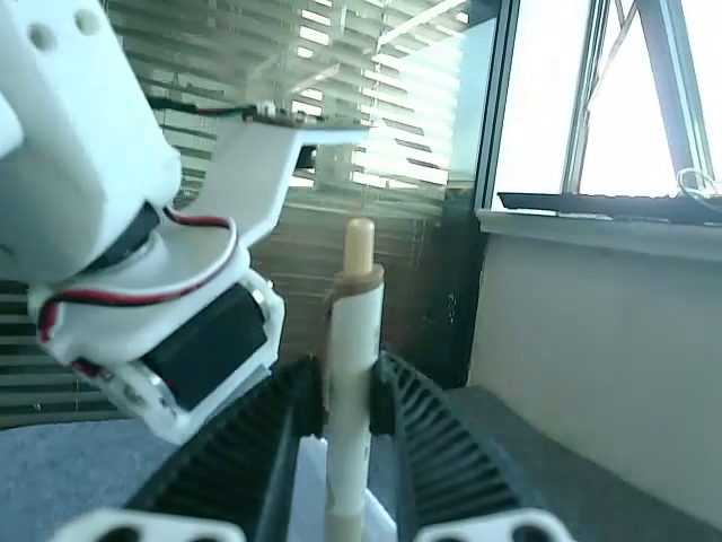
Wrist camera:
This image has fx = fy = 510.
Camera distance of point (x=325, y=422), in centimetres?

12.7 centimetres

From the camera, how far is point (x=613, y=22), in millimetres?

766 millimetres

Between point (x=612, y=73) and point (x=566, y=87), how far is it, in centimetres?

6.9 centimetres

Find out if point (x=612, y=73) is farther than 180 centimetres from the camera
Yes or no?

no

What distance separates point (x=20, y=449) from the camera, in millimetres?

463 millimetres

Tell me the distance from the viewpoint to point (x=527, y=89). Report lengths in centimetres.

75.3 centimetres

